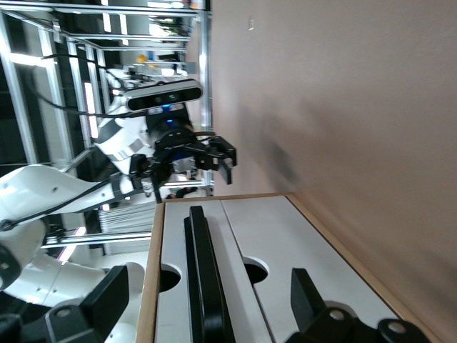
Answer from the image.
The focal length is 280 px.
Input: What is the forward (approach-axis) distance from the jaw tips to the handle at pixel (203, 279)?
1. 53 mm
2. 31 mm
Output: 2
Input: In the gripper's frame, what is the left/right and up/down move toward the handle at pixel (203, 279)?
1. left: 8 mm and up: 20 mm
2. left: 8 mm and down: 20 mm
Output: 2
